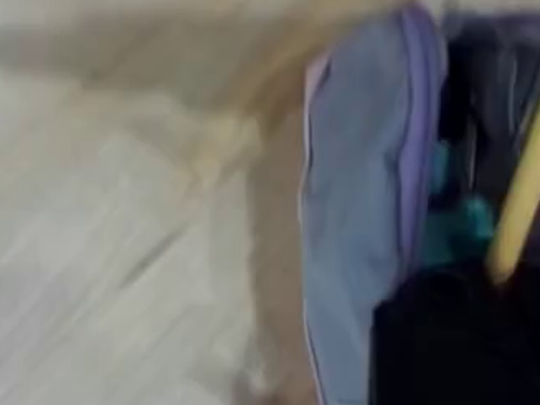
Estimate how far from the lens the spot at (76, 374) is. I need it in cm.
25.3
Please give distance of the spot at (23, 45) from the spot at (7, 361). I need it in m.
0.122
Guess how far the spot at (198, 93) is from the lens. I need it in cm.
25.4
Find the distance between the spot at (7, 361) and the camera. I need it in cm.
25.0
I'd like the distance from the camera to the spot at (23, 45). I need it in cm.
24.7
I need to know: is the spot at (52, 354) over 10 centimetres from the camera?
yes
